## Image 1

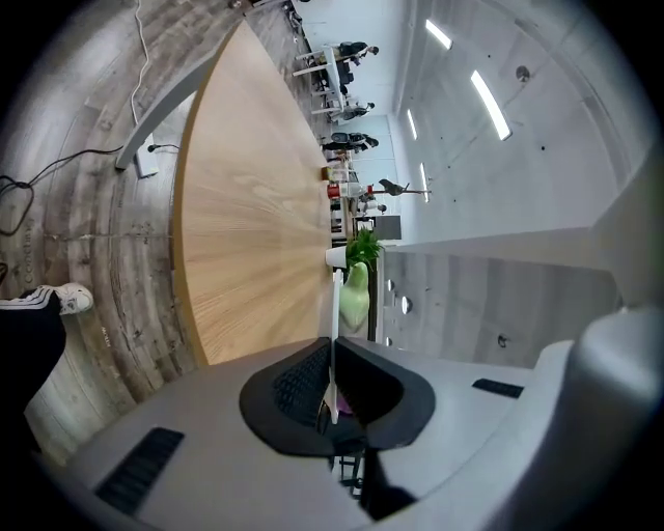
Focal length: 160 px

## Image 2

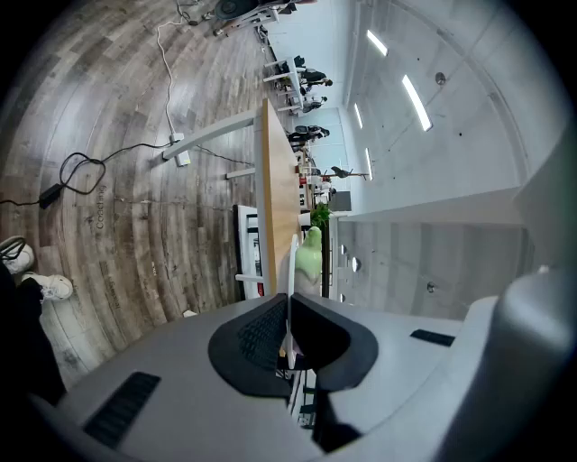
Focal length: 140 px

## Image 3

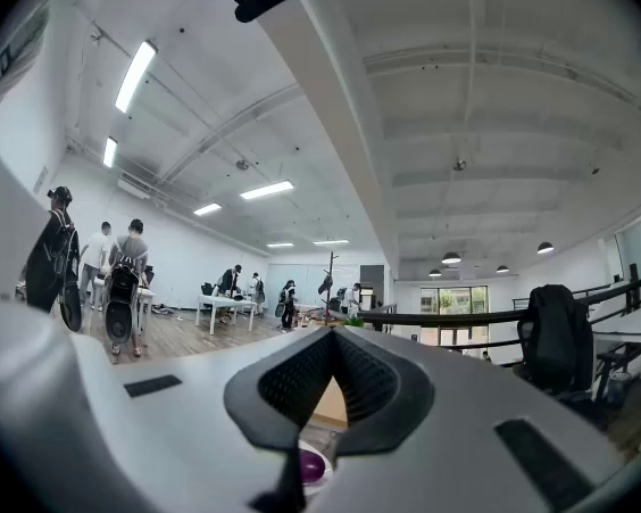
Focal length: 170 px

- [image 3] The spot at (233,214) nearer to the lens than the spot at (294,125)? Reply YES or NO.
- NO
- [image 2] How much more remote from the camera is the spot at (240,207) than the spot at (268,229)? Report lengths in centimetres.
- by 93.2 centimeters
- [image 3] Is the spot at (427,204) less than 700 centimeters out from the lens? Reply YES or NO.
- YES
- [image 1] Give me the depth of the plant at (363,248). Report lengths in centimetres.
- Its depth is about 66.5 centimeters.
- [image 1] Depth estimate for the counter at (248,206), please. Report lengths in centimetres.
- Around 21.8 centimeters.
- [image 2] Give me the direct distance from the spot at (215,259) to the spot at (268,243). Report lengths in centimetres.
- Just about 88.2 centimeters.
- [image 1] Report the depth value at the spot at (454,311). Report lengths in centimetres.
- Depth: 358.4 centimeters.
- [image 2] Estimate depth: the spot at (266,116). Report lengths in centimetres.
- Close to 43.0 centimeters.
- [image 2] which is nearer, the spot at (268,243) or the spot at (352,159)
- The spot at (268,243) is closer to the camera.
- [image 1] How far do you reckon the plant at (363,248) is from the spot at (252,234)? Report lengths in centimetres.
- Roughly 50.8 centimeters in a straight line.
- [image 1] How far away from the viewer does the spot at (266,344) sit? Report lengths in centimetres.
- I'd say 25.2 centimeters.
